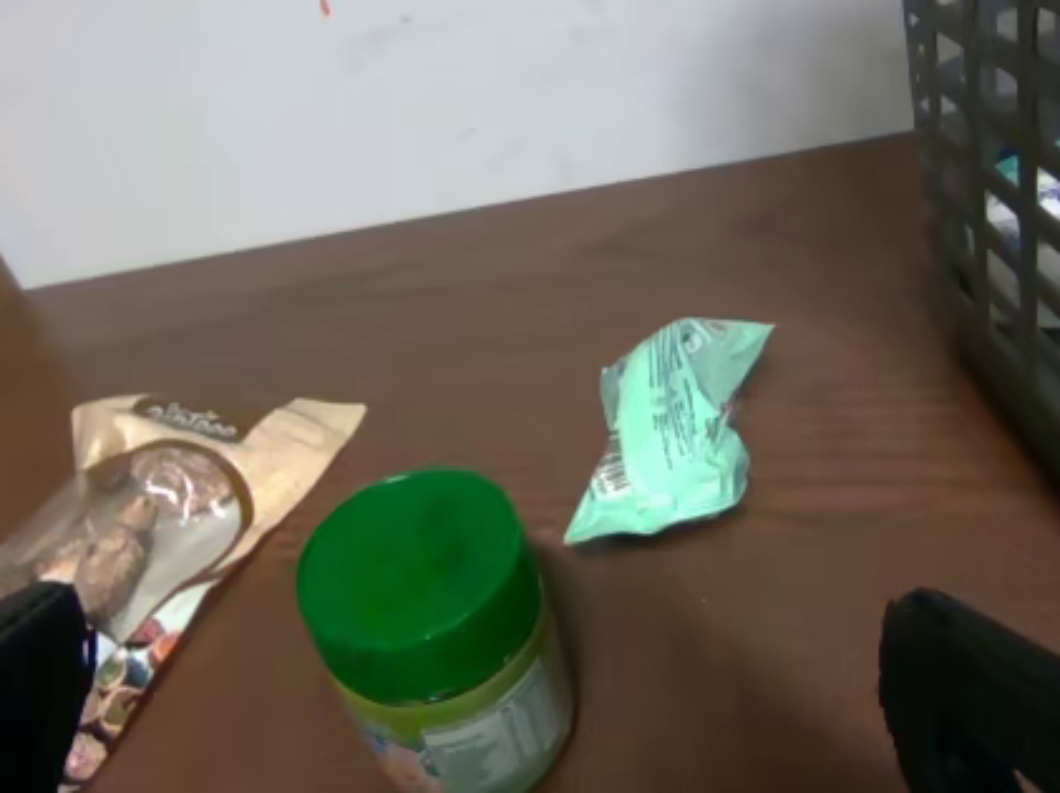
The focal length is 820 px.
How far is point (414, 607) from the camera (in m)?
0.212
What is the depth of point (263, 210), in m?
0.660
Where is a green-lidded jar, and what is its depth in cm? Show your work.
Location: (421, 600)
Edges: (333, 675), (546, 604)
Size in the image = √((546 − 333)² + (675 − 604)²) = 225 px
Actual size ≈ 6.0 cm
Depth = focal length × actual size ÷ size in the image = 820 × 6.0 ÷ 225 = 21.9 cm
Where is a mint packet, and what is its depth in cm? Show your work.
Location: (673, 464)
Edges: (608, 424), (742, 446)
Size in the image = √((742 − 608)² + (446 − 424)²) = 136 px
Actual size ≈ 4.9 cm
Depth = focal length × actual size ÷ size in the image = 820 × 4.9 ÷ 136 = 29.5 cm
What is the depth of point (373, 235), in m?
0.643
